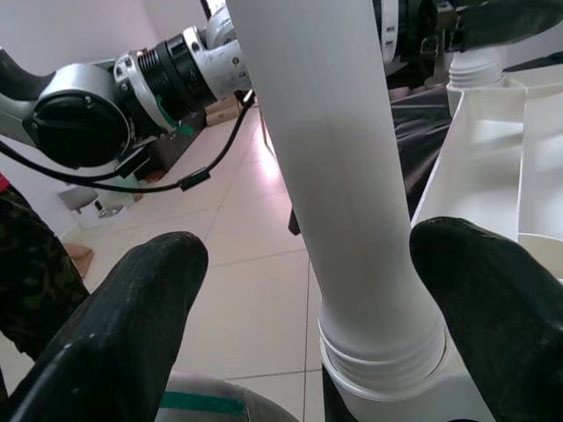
> What depth would a depth sensor at the camera report for point 170,122?
28.6 centimetres
> Less than 50 centimetres between the lens and point 184,58? Yes or no?
Yes
> what depth is point 397,56 at
23.1 centimetres
